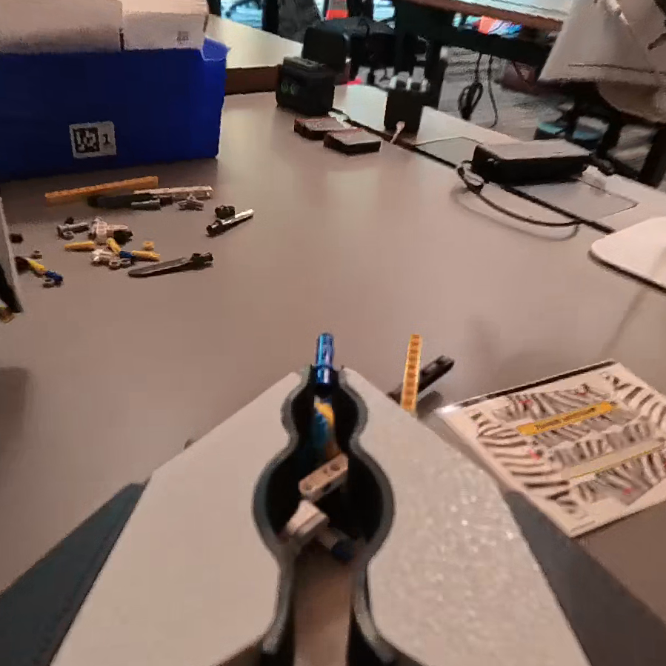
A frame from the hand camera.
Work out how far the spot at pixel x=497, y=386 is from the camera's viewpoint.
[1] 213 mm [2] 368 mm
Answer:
2
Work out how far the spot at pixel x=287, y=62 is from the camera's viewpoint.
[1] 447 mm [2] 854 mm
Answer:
2
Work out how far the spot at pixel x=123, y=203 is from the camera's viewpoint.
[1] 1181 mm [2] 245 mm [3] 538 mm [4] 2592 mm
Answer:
3
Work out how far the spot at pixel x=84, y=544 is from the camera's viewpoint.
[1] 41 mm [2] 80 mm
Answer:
2
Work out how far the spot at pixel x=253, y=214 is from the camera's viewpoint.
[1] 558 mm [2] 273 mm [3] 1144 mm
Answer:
1
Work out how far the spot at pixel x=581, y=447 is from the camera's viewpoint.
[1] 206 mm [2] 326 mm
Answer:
2
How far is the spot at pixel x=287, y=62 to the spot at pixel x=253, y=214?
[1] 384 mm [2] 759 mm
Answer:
1
